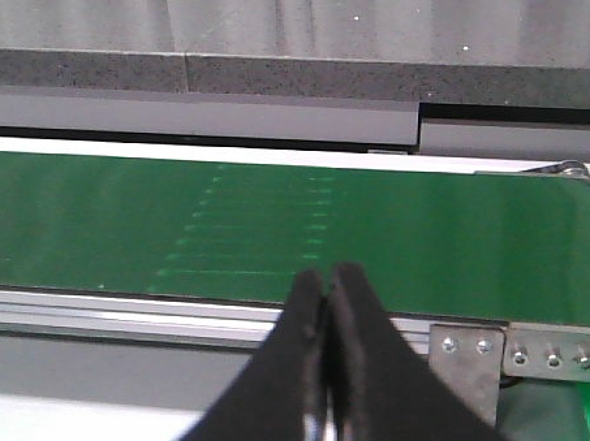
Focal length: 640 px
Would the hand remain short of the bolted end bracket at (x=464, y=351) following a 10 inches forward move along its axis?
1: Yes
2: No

2

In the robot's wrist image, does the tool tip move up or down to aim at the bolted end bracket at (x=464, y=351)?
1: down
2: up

1

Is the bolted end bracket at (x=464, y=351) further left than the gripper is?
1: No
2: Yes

1

